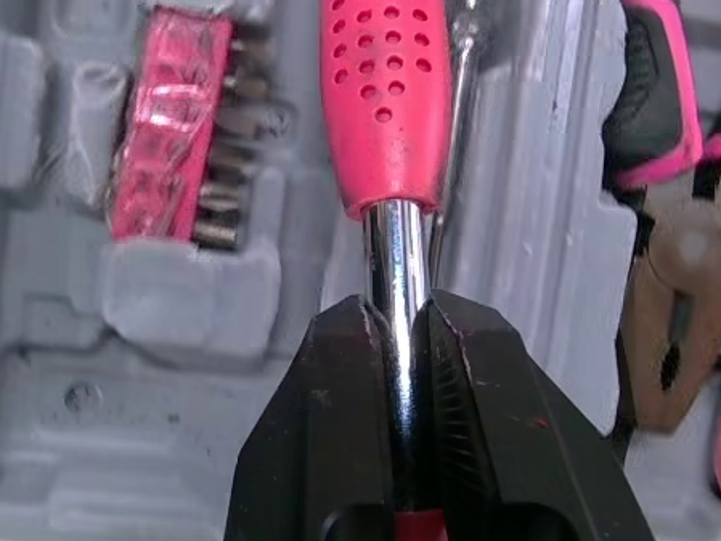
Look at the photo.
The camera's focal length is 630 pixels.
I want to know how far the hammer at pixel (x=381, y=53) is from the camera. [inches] I'd say 4.2 inches.
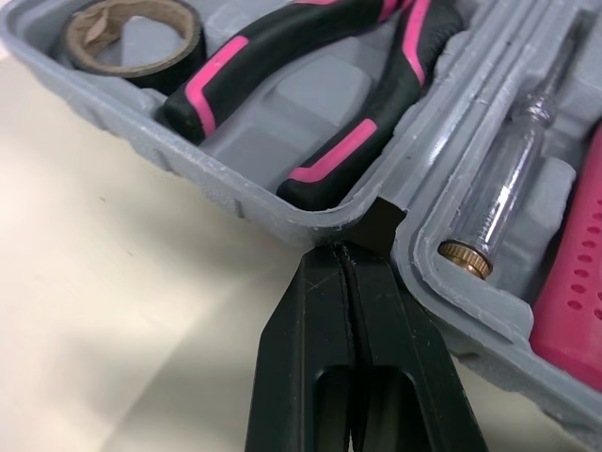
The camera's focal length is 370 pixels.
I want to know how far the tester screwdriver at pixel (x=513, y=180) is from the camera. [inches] I'd say 4.1 inches.
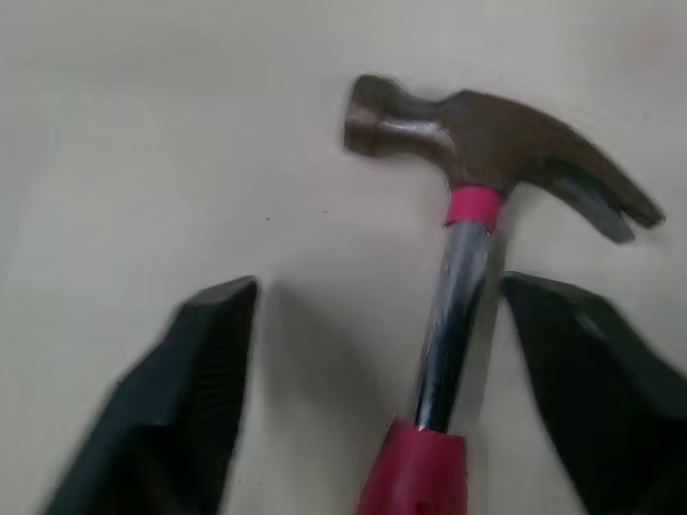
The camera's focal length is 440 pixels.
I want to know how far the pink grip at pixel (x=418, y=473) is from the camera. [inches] I'd say 3.1 inches.
